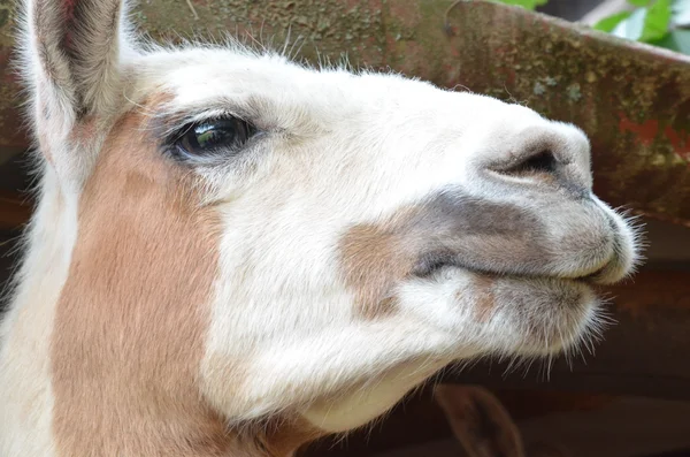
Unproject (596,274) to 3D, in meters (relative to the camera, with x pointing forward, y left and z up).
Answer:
(1.61, -0.44, -0.08)

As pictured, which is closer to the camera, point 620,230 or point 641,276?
point 620,230

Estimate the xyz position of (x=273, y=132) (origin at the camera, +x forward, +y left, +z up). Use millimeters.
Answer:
(1825, 143, 190)

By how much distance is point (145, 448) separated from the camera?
180 cm

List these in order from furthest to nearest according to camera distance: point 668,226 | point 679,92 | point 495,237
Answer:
point 668,226, point 679,92, point 495,237

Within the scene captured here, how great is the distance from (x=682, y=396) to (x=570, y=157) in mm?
1623

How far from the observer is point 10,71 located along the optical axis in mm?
2078

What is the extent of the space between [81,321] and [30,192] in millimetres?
811

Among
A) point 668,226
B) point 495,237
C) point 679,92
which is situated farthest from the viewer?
point 668,226

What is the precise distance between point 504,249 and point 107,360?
83 centimetres

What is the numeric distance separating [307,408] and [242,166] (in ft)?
1.62

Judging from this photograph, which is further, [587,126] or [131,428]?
[587,126]

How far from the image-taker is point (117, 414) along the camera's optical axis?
1.83 m

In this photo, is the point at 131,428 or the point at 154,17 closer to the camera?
the point at 131,428

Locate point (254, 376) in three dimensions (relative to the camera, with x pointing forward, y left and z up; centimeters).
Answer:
(175, 17, -28)

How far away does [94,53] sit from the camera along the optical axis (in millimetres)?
1885

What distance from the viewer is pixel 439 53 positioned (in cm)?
218

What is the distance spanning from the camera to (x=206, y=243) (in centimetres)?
177

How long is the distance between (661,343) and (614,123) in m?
0.89

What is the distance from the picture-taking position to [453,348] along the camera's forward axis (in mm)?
1615

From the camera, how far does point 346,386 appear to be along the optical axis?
173 cm

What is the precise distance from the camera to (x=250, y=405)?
1756 mm

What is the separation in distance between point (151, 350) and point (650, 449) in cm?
196
